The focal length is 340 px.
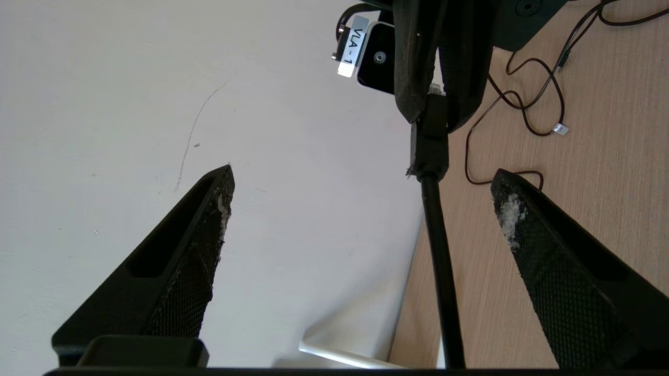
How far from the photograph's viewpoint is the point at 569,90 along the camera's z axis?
0.419 m

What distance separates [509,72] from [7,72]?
63.8 centimetres

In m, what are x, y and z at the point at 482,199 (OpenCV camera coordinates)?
(0.199, 0.013, 0.474)

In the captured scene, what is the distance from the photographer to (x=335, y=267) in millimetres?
502

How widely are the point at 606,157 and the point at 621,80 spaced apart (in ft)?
0.302

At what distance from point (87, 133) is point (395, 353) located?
1.653ft

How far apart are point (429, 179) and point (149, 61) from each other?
0.445 metres

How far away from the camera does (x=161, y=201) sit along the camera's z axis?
420 millimetres

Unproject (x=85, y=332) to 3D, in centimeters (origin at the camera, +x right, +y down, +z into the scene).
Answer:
(-4.5, 2.5, 5.9)

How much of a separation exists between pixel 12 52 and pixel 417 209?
0.567 m

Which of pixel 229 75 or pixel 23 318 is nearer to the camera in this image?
pixel 23 318

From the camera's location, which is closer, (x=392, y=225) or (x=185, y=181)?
(x=185, y=181)

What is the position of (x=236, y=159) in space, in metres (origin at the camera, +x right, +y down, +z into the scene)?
(-0.140, -0.043, 0.462)

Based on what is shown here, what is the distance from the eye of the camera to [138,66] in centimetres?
42.3

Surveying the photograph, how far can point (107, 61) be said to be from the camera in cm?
41.0

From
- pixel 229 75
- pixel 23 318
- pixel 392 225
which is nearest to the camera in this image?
pixel 23 318

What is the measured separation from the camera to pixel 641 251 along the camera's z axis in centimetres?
30.2

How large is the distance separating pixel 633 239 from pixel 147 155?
52.6 cm

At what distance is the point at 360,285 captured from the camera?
0.515 metres

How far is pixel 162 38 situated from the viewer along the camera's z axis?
17.23 inches

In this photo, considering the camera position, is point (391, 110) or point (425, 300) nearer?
point (425, 300)

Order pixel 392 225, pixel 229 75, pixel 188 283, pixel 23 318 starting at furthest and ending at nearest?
pixel 392 225, pixel 229 75, pixel 23 318, pixel 188 283

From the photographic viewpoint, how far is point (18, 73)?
37.4 centimetres
